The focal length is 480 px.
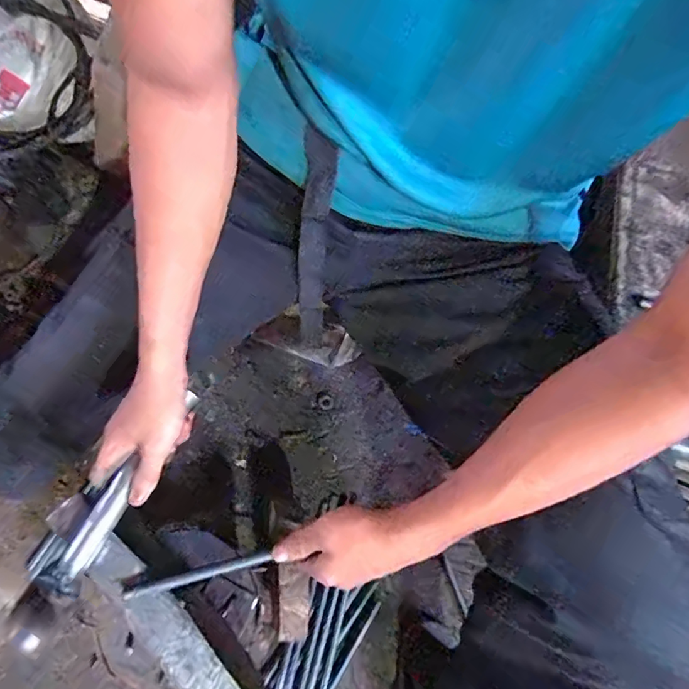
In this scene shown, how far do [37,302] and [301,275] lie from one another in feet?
2.103

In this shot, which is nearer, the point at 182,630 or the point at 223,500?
the point at 182,630

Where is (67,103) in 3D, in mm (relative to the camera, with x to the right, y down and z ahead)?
(-517, -450, 822)

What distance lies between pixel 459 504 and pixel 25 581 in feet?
2.395

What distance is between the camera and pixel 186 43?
0.949 ft

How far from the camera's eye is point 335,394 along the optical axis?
35.27 inches

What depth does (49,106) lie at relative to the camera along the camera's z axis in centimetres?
81.2

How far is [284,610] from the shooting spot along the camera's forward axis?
2.020 feet

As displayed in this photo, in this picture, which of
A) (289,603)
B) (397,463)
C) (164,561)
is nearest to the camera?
(289,603)

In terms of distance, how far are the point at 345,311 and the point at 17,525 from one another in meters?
0.677

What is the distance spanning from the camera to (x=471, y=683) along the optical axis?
0.743 metres

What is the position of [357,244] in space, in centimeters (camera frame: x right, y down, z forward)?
(0.8, -8.8, 42.3)

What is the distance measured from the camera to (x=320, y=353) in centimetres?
89.1

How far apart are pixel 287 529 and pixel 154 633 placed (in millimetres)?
382

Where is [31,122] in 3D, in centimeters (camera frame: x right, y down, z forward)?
(-58.4, -41.5, 81.6)

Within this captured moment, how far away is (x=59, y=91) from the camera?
815 millimetres

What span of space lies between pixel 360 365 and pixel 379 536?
51.4 centimetres

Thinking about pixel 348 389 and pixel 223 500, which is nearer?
pixel 223 500

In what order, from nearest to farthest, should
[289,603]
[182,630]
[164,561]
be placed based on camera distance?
[182,630]
[289,603]
[164,561]

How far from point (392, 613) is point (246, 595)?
0.314 meters

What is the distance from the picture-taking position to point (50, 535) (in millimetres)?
742

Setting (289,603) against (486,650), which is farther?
(486,650)

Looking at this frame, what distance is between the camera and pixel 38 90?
784 mm
